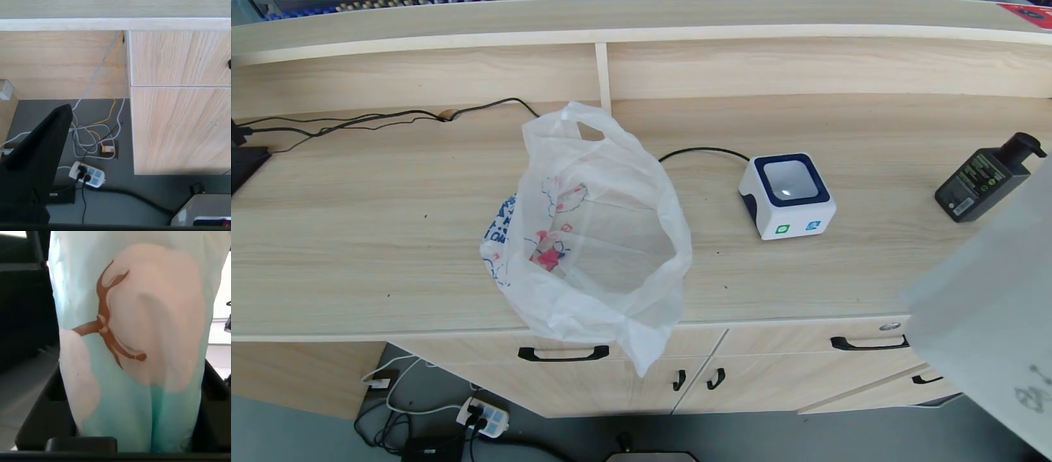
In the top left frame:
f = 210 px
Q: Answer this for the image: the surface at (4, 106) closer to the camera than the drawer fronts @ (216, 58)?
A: No.
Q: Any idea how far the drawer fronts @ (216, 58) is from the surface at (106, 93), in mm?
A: I get 883 mm.
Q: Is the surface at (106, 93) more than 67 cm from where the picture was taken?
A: Yes.
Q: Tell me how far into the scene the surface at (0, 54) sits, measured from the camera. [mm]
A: About 992 mm from the camera.
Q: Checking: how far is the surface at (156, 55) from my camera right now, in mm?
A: Somewhere near 324 mm.
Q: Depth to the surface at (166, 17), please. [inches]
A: 10.5 in or so.
